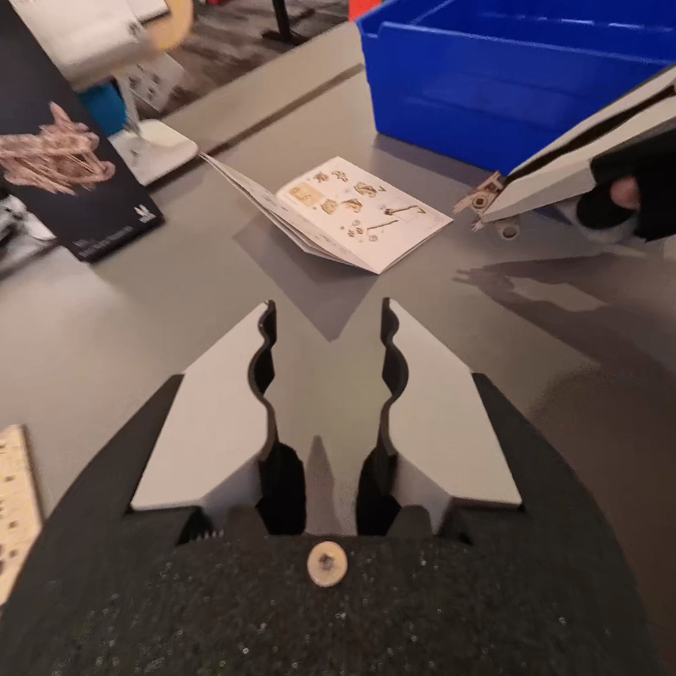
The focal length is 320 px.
Question: Kindly provide the distance between point column 380, row 485 and point column 85, row 469. (in meters)
Answer: 0.14

Question: How far back from the lens is point column 342, row 343? (in meters)
Answer: 0.24

Question: Say the depth of point column 68, row 134. (in meters)
Answer: 0.28

Question: So which is further, point column 433, row 333 or point column 105, row 127?
Answer: point column 105, row 127

Question: Work out how far point column 291, row 439 is from point column 68, row 134. (in meters)
Answer: 0.33

Question: At what distance from the camera does point column 380, row 485 appear? (in meters)
Answer: 0.18

